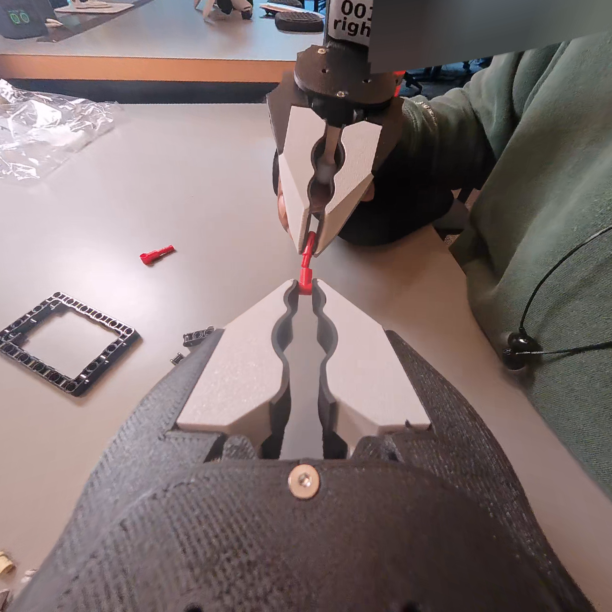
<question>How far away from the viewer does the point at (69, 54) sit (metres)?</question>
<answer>Depth: 0.45 m.</answer>
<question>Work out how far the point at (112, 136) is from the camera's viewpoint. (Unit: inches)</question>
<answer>16 in or so.</answer>
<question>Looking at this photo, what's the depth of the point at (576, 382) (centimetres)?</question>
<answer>Depth: 16 cm.</answer>
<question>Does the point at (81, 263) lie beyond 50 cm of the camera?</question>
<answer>nope</answer>
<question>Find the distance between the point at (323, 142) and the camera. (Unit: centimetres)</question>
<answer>It's 17 cm away.</answer>
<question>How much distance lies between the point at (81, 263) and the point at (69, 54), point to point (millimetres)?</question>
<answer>approx 486 mm</answer>
